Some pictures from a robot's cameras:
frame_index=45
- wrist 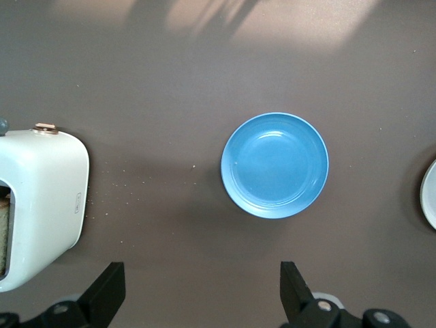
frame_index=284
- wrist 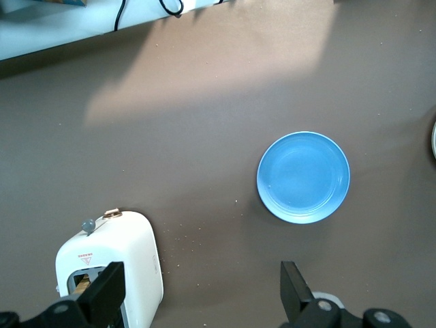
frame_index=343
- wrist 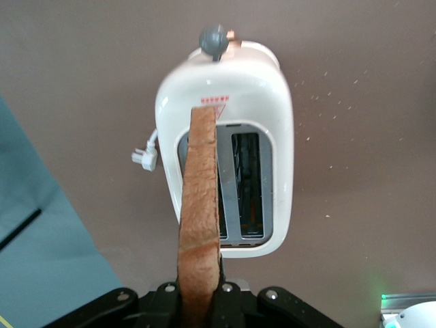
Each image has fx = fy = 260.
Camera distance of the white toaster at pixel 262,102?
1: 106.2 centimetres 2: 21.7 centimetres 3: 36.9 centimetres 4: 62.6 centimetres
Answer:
2
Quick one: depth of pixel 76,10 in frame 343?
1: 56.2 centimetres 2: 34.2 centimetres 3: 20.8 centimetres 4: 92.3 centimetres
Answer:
2
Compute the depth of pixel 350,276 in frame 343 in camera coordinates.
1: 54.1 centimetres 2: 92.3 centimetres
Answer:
1
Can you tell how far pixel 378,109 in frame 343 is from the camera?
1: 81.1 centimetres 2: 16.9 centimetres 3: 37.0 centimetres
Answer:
3
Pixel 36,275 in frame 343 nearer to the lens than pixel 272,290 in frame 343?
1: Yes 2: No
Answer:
2
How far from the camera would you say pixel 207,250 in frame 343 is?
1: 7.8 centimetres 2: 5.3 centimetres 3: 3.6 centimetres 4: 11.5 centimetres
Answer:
4
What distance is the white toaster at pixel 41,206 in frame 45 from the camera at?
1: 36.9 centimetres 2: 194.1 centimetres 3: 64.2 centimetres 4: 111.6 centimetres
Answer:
1
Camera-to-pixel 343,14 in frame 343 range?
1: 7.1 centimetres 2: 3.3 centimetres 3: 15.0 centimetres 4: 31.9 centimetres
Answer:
4
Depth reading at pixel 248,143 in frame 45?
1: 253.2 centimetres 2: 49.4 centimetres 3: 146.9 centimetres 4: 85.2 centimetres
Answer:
2
